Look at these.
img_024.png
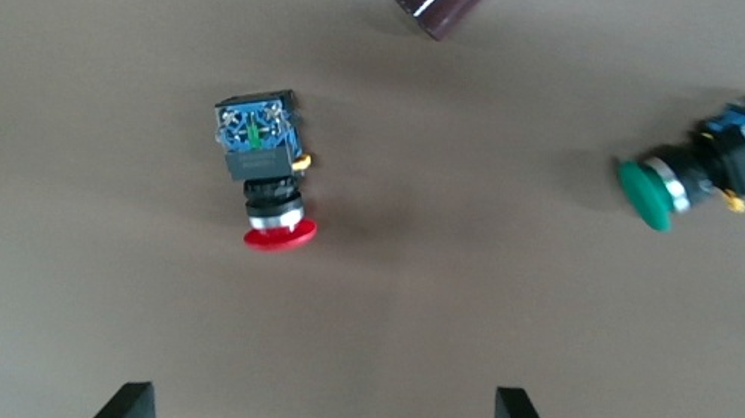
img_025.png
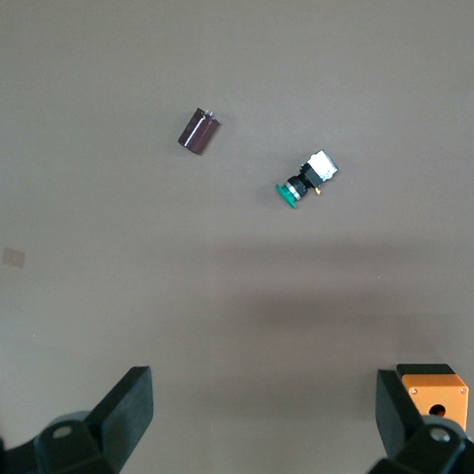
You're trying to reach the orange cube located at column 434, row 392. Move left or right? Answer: right
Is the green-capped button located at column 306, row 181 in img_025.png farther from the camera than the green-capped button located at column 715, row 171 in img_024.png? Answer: yes
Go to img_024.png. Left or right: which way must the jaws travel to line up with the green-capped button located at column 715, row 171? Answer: right
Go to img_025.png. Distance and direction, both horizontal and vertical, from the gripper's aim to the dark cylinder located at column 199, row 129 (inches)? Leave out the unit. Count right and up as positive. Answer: [-4.0, 6.2]
